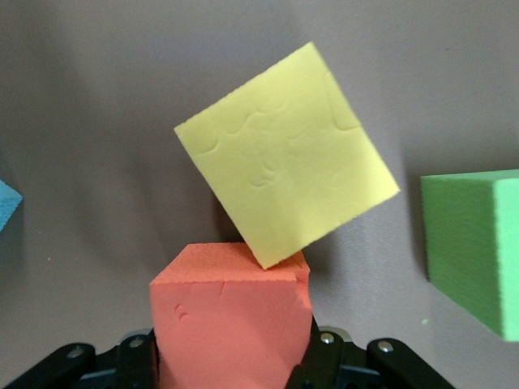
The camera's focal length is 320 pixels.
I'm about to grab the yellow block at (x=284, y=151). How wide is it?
0.055 m
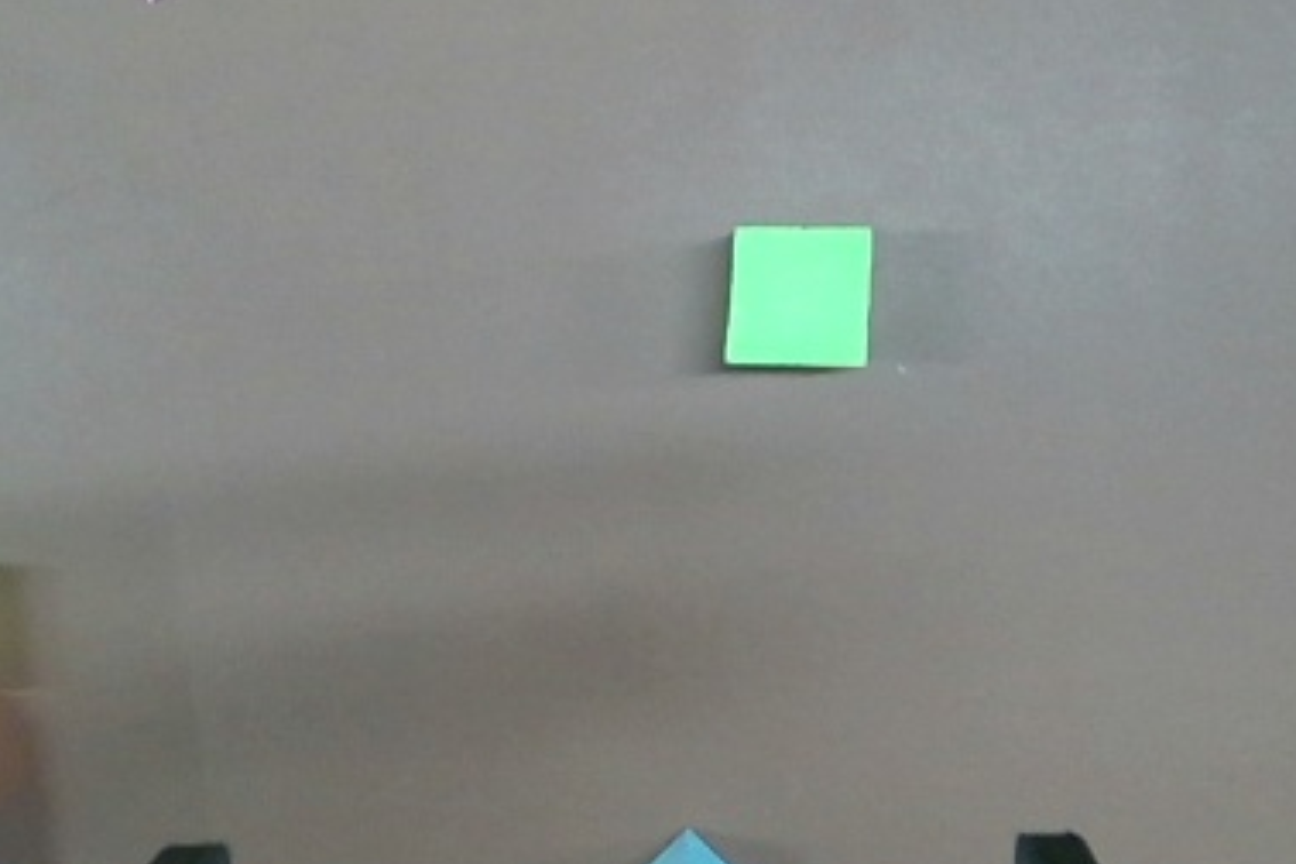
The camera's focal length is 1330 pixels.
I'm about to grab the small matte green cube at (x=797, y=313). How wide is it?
0.058 m
